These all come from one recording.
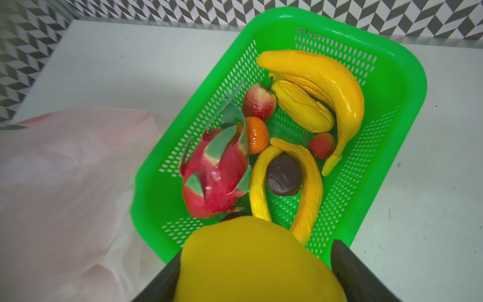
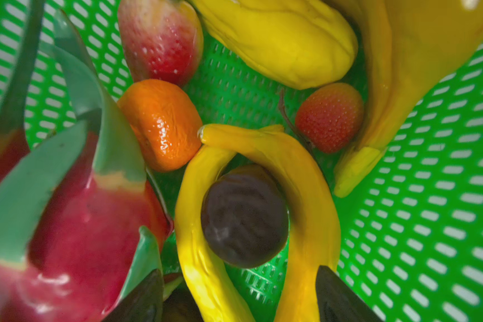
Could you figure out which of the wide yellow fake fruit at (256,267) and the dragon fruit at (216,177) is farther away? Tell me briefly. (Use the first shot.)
It's the dragon fruit.
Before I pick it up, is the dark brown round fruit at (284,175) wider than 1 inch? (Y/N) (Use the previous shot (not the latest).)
Y.
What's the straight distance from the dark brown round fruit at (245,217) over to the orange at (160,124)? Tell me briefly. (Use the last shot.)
Around 3.0 inches, point to point.
